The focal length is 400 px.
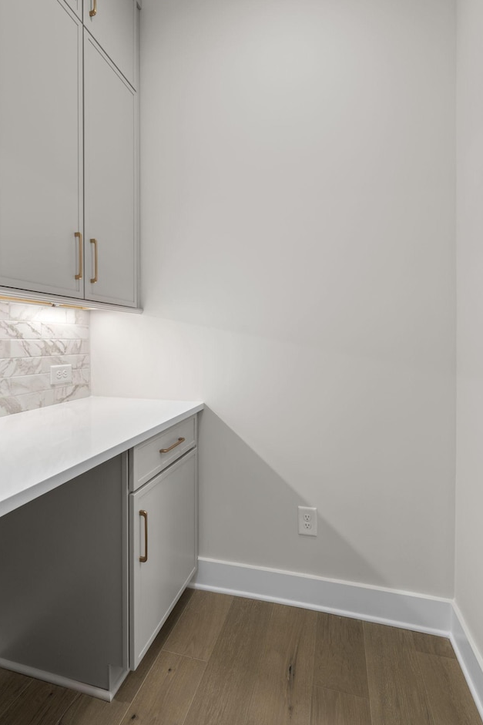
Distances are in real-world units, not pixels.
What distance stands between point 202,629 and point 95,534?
702mm

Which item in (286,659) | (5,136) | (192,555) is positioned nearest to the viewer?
(5,136)

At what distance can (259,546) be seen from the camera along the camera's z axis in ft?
6.00

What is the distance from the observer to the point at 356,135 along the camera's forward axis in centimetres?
168

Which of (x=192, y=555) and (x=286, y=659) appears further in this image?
(x=192, y=555)

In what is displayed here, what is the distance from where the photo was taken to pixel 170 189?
1897 millimetres

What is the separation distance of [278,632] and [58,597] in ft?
2.82

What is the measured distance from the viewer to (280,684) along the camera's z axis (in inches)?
53.0

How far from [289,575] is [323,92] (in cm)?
210

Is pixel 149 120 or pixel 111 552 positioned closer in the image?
pixel 111 552

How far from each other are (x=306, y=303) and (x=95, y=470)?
1.06 meters

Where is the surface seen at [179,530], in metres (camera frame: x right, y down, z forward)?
(-0.25, 0.69, 1.65)

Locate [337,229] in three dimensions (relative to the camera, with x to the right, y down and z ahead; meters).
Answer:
(0.41, -0.56, 1.70)

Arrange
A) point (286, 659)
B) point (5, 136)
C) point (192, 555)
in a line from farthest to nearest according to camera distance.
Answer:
point (192, 555) → point (286, 659) → point (5, 136)

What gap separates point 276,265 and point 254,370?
479 millimetres

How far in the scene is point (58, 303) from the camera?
57.4 inches

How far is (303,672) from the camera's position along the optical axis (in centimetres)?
140

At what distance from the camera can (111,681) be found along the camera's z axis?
127 cm

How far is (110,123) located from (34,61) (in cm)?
43

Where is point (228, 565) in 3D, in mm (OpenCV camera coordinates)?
(-60, 934, 1852)

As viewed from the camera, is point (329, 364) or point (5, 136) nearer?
point (5, 136)

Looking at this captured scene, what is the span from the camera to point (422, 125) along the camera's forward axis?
5.25ft

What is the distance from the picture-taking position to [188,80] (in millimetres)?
1862
